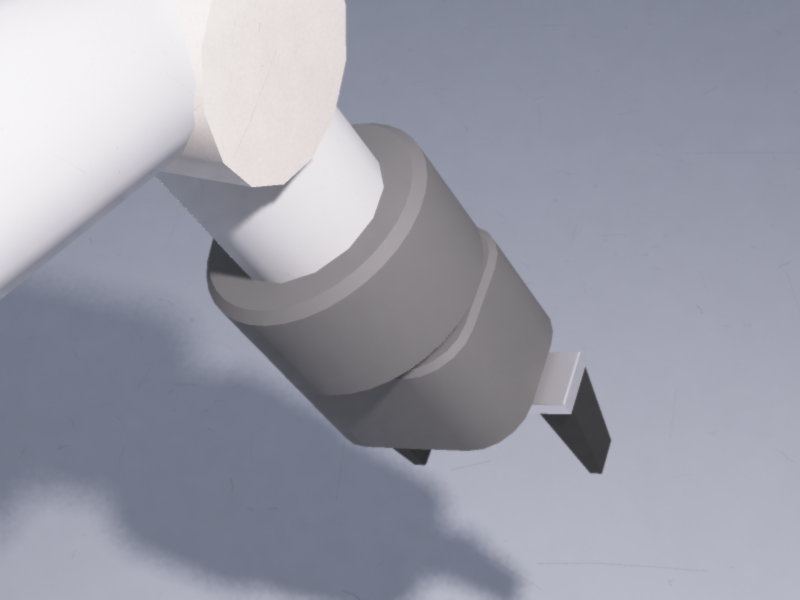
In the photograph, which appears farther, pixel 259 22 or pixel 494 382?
pixel 494 382

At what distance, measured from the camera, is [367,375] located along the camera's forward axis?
0.380 meters

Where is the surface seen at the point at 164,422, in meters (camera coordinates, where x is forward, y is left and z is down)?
(0.893, 0.158, 0.082)

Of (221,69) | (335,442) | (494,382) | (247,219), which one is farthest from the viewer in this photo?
(335,442)

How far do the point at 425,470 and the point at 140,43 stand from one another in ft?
1.888

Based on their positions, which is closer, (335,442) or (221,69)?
(221,69)

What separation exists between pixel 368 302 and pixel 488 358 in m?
0.049

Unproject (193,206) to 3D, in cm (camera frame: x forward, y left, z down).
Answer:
(35.3, 5.5, -2.5)

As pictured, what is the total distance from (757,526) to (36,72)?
0.606 metres

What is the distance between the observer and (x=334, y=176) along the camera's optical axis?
35.5cm

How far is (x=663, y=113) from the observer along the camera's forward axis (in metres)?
1.204

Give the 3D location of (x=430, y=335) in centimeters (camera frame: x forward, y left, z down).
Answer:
(37.7, -0.9, 1.0)

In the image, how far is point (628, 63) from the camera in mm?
1301

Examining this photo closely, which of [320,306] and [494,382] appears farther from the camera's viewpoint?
[494,382]

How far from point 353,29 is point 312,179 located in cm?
112.3

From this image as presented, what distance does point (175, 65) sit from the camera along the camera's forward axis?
0.950ft

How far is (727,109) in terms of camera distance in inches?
47.20

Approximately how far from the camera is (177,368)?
944 millimetres

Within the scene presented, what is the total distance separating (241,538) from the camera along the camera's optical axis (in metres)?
0.791

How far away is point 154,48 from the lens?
28.2cm

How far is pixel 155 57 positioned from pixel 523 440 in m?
0.592

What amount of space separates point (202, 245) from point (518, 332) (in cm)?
70.9

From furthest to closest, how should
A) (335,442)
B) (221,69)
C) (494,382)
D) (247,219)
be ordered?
(335,442) > (494,382) > (247,219) > (221,69)
